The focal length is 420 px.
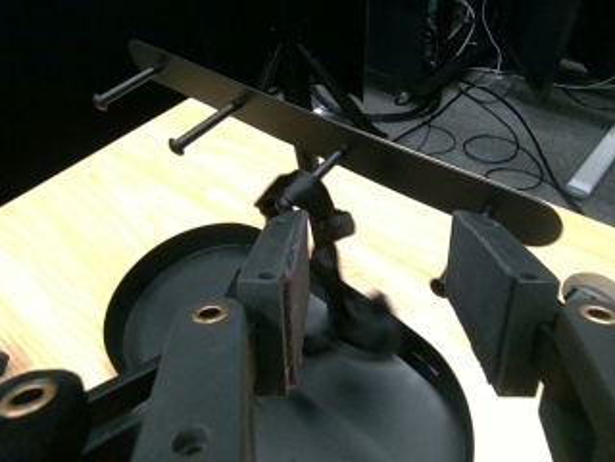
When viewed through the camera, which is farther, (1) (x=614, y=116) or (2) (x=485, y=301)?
(1) (x=614, y=116)

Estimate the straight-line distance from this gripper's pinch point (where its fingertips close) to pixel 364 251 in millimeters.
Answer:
265

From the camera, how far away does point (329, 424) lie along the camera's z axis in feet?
0.91

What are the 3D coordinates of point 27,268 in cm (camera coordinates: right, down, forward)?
(-26.3, 3.5, 41.9)

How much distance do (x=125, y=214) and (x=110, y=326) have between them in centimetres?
15.4

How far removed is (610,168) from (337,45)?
1016 mm

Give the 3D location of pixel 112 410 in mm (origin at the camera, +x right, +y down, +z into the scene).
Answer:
(-30, 28, 67)

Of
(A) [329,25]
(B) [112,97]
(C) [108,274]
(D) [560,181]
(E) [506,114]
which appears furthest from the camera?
(E) [506,114]

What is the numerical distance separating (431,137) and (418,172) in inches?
57.78

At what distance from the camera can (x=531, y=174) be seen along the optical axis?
4.374 ft

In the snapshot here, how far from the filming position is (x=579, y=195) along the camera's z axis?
1224 millimetres

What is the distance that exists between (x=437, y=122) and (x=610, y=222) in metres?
0.71

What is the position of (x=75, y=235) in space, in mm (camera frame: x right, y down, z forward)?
(-231, 5, 441)

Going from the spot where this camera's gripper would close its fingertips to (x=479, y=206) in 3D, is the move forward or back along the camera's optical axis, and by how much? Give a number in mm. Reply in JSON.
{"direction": "forward", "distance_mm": 41}

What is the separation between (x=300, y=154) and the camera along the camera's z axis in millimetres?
216

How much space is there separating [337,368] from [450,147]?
1339mm

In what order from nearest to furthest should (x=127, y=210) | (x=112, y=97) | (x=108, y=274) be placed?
(x=112, y=97), (x=108, y=274), (x=127, y=210)

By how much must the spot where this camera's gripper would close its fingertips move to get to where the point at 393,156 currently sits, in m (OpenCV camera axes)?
(0.015, -0.036, 0.054)

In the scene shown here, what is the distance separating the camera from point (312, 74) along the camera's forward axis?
1.50m

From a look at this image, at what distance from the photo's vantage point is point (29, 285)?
0.40 m

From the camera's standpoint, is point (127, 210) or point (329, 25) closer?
point (127, 210)

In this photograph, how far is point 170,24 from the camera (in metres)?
0.96

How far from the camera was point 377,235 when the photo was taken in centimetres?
38.4

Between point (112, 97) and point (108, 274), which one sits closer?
point (112, 97)

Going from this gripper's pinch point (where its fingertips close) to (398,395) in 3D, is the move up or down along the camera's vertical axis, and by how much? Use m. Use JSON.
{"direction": "down", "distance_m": 0.107}

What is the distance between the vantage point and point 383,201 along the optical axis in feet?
1.36

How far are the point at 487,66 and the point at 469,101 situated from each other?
10.58 inches
